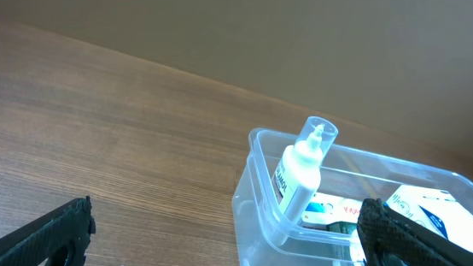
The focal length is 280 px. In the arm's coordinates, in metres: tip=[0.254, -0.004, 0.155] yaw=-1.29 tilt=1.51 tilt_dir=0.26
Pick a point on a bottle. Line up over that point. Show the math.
Bottle: at (297, 174)
Where the gripper would land: below the picture
Offset right in the picture ≈ 0.091 m
Offset up in the picture ≈ 0.123 m
Picture right, in the arm's axes = (cos(yaw), sin(yaw)) = (cos(-1.29), sin(-1.29)) = (0.277, -0.961)
Picture up, in the arm's axes = (-sin(yaw), cos(yaw)) = (0.961, 0.277)
Move = offset right × picture right + offset up × picture up = 0.091 × (0.277, -0.961) + 0.123 × (0.961, 0.277) = (0.143, -0.053) m
New position = tip + move = (0.254, -0.004) + (0.143, -0.053) = (0.397, -0.057) m
Distance to move = √(0.143² + (-0.053)²) = 0.153 m
Lined up before the move (within 0.02 m)? 0.153 ≥ 0.02, so no
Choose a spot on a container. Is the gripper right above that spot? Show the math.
Container: at (364, 174)
Where the gripper would land: below the picture
Offset right in the picture ≈ 0.221 m
Offset up in the picture ≈ 0.203 m
Picture right, in the arm's axes = (cos(yaw), sin(yaw)) = (cos(-1.29), sin(-1.29)) = (0.277, -0.961)
Picture up, in the arm's axes = (-sin(yaw), cos(yaw)) = (0.961, 0.277)
Move = offset right × picture right + offset up × picture up = 0.221 × (0.277, -0.961) + 0.203 × (0.961, 0.277) = (0.256, -0.156) m
New position = tip + move = (0.254, -0.004) + (0.256, -0.156) = (0.510, -0.160) m
Distance to move = √(0.256² + (-0.156)²) = 0.300 m
Lined up (within 0.02 m)? 0.300 ≥ 0.02, so no
